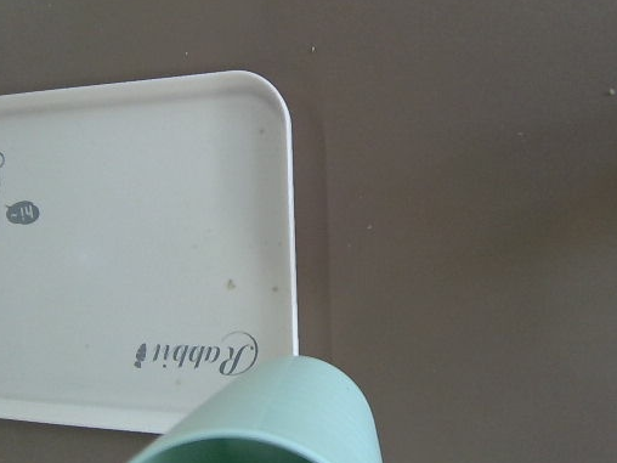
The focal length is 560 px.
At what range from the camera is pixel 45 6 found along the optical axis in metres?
0.39

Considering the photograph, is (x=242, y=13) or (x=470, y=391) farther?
(x=242, y=13)

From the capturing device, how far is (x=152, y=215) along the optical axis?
14.42 inches

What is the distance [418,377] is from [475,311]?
0.163 feet

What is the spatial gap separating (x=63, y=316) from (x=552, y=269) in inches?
12.34

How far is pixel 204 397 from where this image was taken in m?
0.36

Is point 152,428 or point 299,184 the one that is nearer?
point 299,184

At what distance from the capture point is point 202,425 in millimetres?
156

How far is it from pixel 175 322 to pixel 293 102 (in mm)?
157

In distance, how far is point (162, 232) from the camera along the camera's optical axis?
0.36m

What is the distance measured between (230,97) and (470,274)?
177 millimetres

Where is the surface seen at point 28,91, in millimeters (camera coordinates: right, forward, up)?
(-193, 396, 96)

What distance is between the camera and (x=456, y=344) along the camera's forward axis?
1.013ft

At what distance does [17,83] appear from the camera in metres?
0.40

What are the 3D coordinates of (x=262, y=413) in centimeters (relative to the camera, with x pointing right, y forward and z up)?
(-1.3, 16.3, -5.2)

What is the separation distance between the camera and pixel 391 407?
32.2 cm

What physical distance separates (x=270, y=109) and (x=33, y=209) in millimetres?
186

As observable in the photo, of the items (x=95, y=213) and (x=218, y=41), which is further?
(x=95, y=213)

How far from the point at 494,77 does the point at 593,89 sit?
5.0cm

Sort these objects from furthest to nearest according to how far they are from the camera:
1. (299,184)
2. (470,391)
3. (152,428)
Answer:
(152,428) > (299,184) > (470,391)

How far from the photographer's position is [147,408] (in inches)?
14.64

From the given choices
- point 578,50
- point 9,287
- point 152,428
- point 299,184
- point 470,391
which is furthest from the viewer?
point 9,287

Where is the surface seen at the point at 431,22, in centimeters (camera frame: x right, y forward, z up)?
(6.8, 30.7, 11.6)
